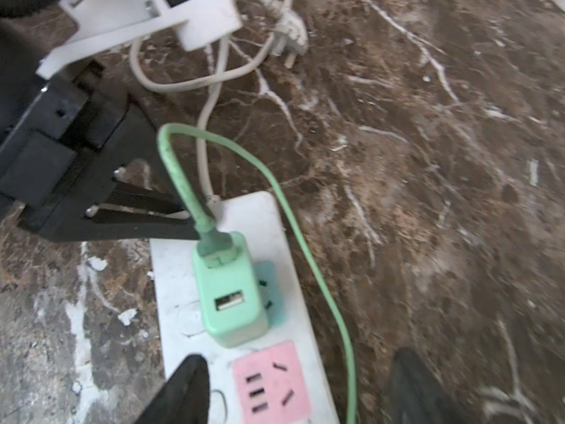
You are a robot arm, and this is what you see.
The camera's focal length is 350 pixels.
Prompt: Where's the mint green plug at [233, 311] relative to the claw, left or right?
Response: left

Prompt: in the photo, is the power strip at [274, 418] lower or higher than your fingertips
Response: lower

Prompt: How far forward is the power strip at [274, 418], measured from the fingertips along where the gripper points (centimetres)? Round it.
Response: 4 cm

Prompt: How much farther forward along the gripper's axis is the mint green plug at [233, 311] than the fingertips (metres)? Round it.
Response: 0.05 m

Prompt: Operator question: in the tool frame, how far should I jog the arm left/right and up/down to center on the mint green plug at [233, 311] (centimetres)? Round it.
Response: left by 3 cm, down by 3 cm

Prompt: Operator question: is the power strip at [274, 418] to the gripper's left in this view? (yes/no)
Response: yes

